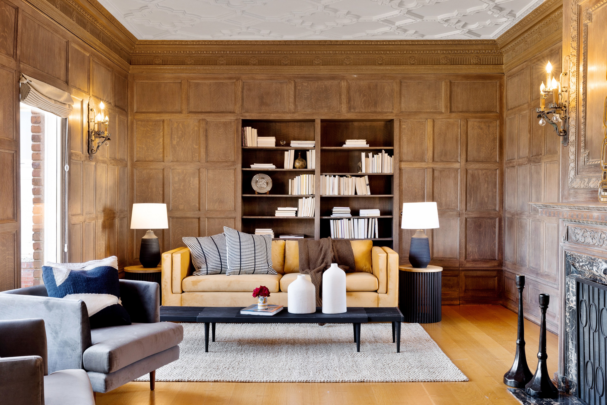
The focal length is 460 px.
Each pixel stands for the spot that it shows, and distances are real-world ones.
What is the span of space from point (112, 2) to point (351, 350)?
397 cm

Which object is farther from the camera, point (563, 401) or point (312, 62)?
point (312, 62)

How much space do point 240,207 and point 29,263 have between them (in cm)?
256

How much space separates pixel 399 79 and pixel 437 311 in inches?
111

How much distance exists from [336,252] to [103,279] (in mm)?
2679

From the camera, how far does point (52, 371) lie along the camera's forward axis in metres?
2.70

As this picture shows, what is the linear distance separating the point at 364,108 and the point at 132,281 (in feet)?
11.7

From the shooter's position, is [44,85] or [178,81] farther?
[178,81]

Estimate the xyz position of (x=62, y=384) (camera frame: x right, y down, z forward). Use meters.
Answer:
(-1.13, 0.86, 2.18)

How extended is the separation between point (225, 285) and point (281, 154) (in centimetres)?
213

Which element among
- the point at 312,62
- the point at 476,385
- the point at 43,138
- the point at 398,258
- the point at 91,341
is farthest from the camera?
the point at 312,62

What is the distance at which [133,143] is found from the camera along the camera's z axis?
5781mm

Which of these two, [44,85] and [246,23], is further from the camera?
[246,23]

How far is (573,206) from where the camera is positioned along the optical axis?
2883mm

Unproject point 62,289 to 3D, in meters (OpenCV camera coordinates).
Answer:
(-1.56, 0.56, 3.01)

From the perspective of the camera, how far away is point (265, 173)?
6125 millimetres

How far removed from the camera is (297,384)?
3238 mm

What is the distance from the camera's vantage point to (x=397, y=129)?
18.9 ft

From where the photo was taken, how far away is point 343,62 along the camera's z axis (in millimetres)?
5770

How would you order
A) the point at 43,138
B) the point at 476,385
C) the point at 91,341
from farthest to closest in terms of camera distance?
the point at 43,138
the point at 476,385
the point at 91,341

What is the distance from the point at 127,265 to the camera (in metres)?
5.64

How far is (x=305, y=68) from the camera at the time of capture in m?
5.77

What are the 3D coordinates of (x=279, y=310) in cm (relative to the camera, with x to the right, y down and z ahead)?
(-20, 89, 384)
